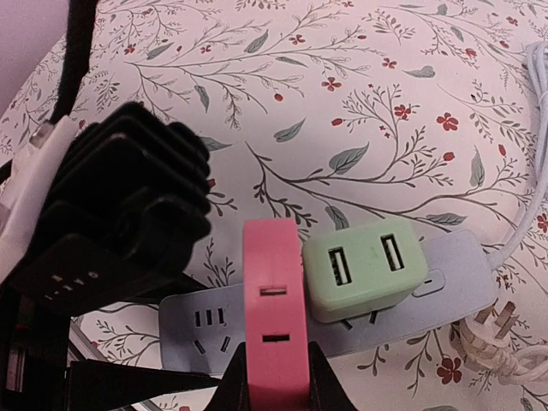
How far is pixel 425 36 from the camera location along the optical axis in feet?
0.695

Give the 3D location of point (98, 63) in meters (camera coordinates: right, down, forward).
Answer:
(-0.216, -0.171, 0.283)

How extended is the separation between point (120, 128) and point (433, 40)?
0.274 m

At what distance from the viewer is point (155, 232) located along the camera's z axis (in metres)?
0.043

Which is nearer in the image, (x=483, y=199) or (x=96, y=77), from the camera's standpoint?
(x=483, y=199)

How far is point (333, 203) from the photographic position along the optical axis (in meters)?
0.180

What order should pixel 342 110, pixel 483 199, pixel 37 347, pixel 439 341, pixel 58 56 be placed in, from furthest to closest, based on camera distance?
pixel 58 56, pixel 342 110, pixel 483 199, pixel 439 341, pixel 37 347

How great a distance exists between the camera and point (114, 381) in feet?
0.257

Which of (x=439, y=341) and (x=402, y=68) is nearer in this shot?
(x=439, y=341)

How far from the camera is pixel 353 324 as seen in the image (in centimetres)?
11.3

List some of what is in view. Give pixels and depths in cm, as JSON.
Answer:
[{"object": "flowered table", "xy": [360, 77], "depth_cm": 20.7}, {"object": "pink plug", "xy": [272, 330], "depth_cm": 7.2}, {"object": "green adapter", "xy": [364, 270], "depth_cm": 8.6}]

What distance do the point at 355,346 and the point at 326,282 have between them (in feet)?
0.153

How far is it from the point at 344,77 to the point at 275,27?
92 millimetres

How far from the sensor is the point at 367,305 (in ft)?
0.293

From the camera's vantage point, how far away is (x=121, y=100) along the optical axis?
24.9 cm

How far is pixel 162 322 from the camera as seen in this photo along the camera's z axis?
13.7 cm

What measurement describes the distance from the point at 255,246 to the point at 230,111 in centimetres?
16.2

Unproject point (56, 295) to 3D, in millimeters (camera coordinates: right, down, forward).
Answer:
(-45, 19, 47)
